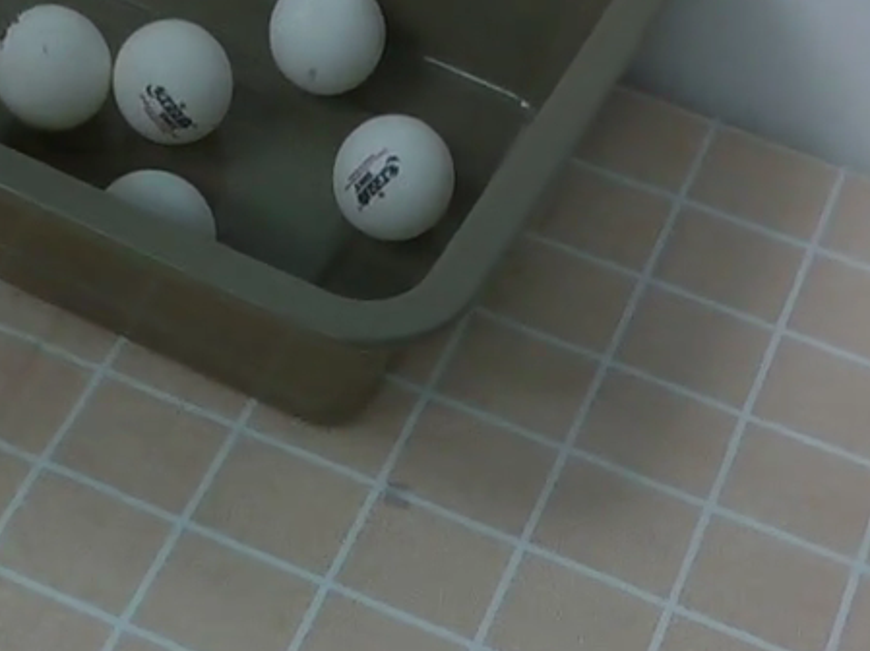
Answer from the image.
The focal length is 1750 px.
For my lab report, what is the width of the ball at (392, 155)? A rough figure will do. 38 mm
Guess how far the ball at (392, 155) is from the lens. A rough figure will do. 559 mm
